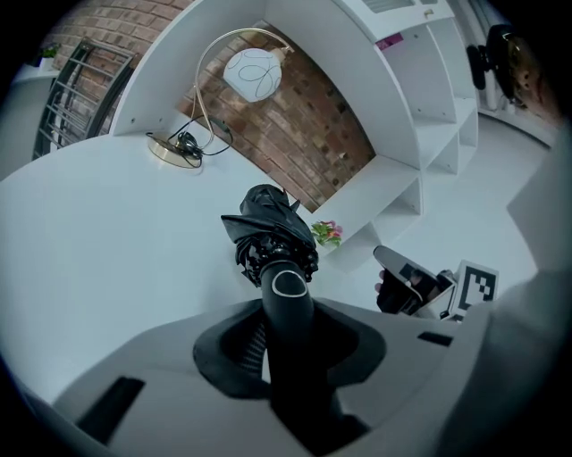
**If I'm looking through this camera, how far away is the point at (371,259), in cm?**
62 cm

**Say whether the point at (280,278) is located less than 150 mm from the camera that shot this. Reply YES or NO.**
YES

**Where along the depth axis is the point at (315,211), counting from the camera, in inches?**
25 in

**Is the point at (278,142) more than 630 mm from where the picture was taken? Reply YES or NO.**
NO

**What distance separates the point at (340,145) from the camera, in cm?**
55 cm

